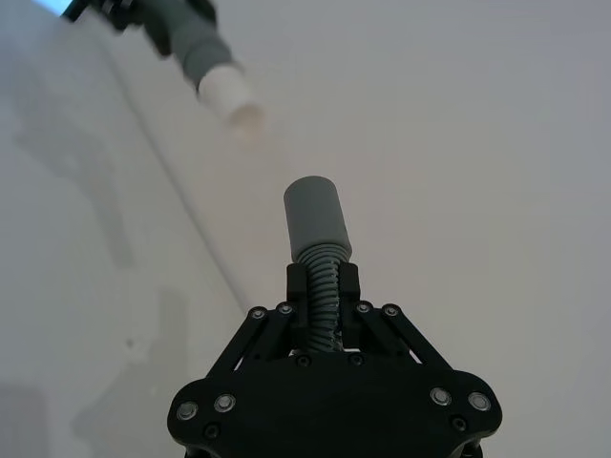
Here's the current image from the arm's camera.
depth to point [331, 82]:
0.452 m
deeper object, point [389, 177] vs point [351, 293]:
point [389, 177]
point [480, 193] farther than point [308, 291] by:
0.261 m
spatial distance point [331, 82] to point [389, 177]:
0.136 m
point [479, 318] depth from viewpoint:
0.423 m
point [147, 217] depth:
0.378 m
